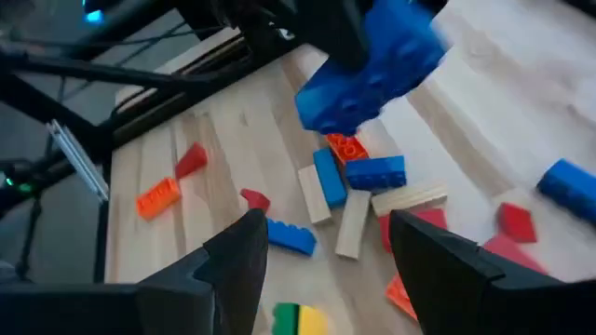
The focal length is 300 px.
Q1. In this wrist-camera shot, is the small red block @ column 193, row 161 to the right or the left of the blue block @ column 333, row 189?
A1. left

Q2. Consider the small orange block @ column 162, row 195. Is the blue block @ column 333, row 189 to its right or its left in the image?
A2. right

